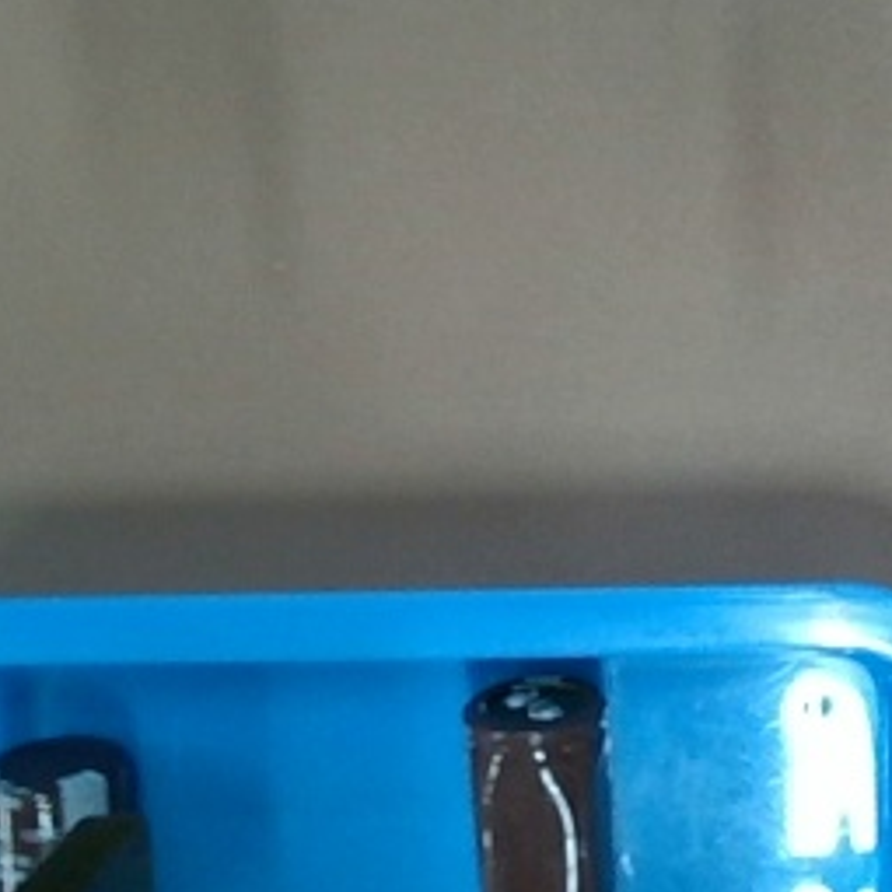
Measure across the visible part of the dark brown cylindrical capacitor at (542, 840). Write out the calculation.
Physical size ≈ 2.7 cm
Opposite edges: (482, 845), (611, 836)
Apparent size = √((611 - 482)² + (845 - 836)²) = 129 px
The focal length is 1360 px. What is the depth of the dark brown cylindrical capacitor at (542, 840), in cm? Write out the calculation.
Distance from the camera = focal length × physical size / apparent size = 1360 × 2.7 / 129 = 28.5 cm
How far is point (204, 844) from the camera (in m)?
0.307
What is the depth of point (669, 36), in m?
0.273
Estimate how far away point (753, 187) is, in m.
0.278
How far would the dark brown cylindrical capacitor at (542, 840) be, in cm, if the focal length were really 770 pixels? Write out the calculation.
Distance from the camera = focal length × physical size / apparent size = 770 × 2.7 / 129 = 16.1 cm
